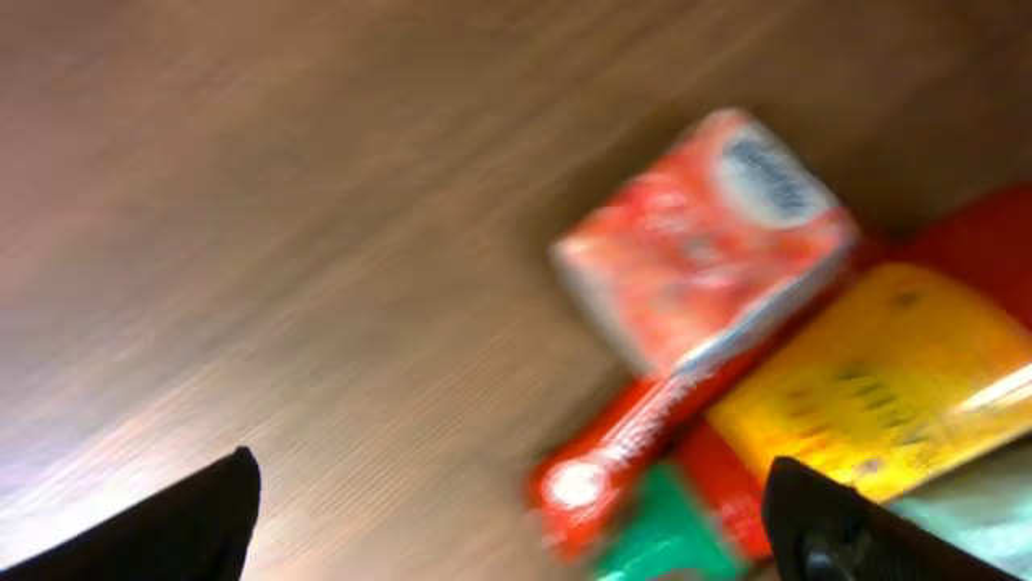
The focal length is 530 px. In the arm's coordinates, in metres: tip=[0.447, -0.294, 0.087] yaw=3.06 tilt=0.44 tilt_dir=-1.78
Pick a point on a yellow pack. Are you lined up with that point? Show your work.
Yellow pack: pixel (890, 394)
Spot straight below the gripper: (496, 388)
Gap right in the image ≈ 0.107 m
Gap up in the image ≈ 0.007 m
Image right, in the arm's axes = (cos(yaw), sin(yaw)) = (cos(3.06), sin(3.06)) = (-0.997, 0.082)
Image up, in the arm's axes = (-sin(yaw), cos(yaw)) = (-0.082, -0.997)
Move = gap right * image right + gap up * image up = 0.107 * (-0.997, 0.082) + 0.007 * (-0.082, -0.997) = (-0.107, 0.002) m
New position = tip + move = (0.447, -0.294) + (-0.107, 0.002) = (0.340, -0.292) m
Distance to move = sqrt((-0.107)^2 + 0.002^2) = 0.107 m
Lined up (within 0.02 m)? 0.107 >= 0.02, so no
